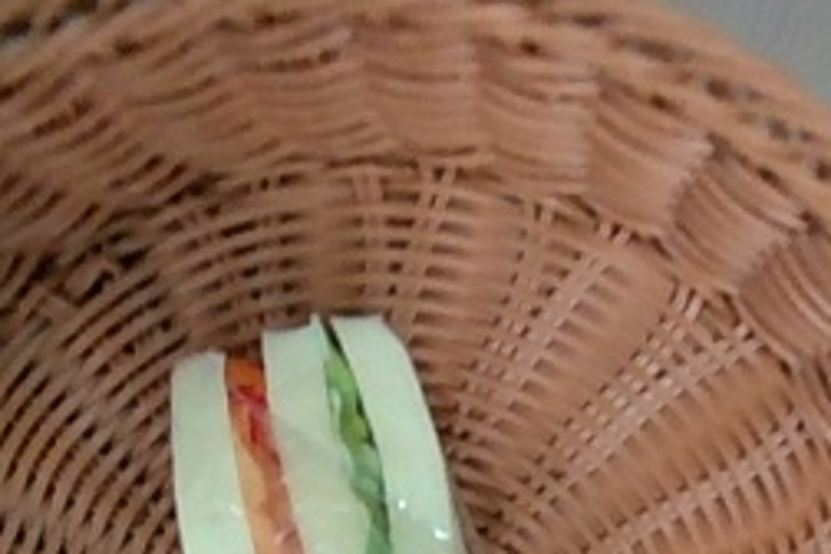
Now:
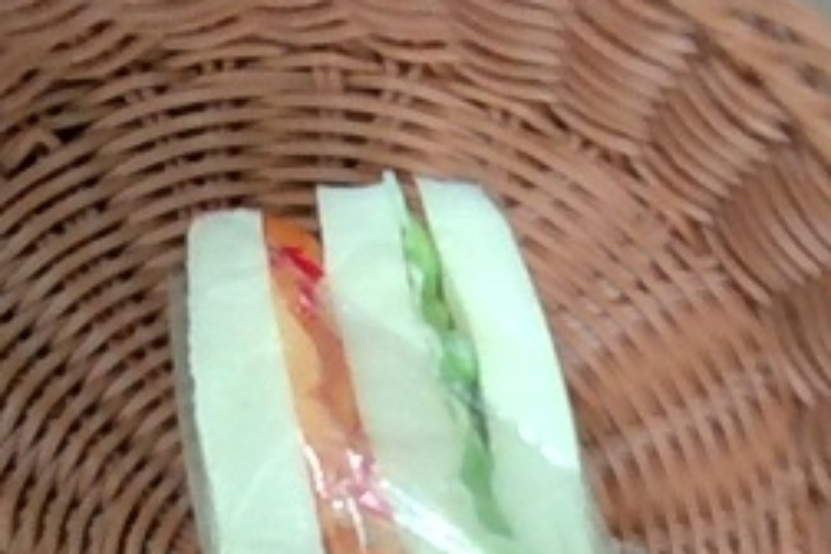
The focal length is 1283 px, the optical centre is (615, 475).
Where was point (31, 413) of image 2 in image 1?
[117, 521]
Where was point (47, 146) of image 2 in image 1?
[112, 273]
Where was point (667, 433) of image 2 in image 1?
[712, 493]
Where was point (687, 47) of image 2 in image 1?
[704, 149]
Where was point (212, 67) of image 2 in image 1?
[259, 186]
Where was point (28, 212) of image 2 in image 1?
[99, 335]
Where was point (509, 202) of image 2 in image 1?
[544, 293]
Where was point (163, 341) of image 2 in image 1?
hidden
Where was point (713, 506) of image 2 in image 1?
out of view
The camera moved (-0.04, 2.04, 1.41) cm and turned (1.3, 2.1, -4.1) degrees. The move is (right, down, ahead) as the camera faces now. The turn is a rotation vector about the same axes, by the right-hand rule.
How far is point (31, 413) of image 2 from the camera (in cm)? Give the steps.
Match in image 1: (117, 521)
Lens distortion: small
With the camera's turn undone = (117, 521) rotated by (-1.3, -2.1, 4.1) degrees = (59, 513)
Disparity in y = 513 - 413 = 100 px
Pixels from centre = 513 - 475 = 38 px
Depth = (focal length · move down - pixels from centre · move ahead) / disparity = (1283 · 2.04 - 38 · 1.41) / 100 = (2617.32 - 53.58) / 100 = 2563.74 / 100 = 25.6 cm
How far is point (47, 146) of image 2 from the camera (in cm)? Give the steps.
Match in image 1: (112, 273)
Lens distortion: small
With the camera's turn undone = (112, 273) rotated by (-1.3, -2.1, 4.1) degrees = (74, 262)
Disparity in y = 262 - 146 = 116 px
Pixels from centre = 262 - 475 = -213 px
Depth = (focal length · move down - pixels from centre · move ahead) / disparity = (1283 · 2.04 - (-213) · 1.41) / 116 = (2617.32 - (-300.33)) / 116 = 2917.65 / 116 = 25.2 cm
